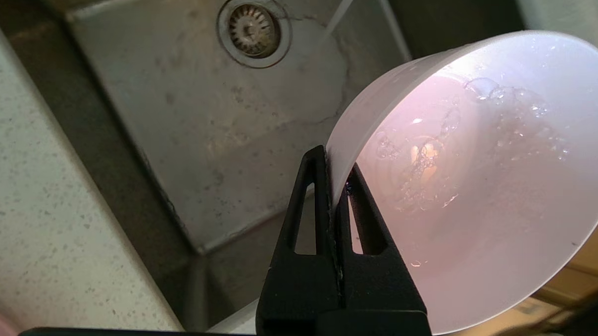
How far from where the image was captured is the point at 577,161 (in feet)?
0.489

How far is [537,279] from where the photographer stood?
5.91 inches

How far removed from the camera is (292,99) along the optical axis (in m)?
0.508

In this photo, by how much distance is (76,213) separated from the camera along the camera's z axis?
233 millimetres

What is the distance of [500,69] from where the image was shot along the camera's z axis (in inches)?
5.40

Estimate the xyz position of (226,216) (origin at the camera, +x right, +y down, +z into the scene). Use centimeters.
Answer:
(-10.9, 7.3, 48.8)

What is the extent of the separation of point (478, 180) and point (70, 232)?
27.3 cm

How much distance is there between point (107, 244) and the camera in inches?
9.40

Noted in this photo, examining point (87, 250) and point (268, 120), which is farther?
point (268, 120)

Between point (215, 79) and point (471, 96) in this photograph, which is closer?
point (471, 96)

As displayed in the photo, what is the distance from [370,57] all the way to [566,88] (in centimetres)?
42.5

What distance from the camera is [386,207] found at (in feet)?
0.565

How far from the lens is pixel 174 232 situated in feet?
1.419

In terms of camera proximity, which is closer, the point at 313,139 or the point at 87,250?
the point at 87,250

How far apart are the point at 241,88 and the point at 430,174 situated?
38.2 centimetres

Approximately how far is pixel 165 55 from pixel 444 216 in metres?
0.443

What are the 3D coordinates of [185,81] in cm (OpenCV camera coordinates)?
(-16.8, -12.8, 47.4)
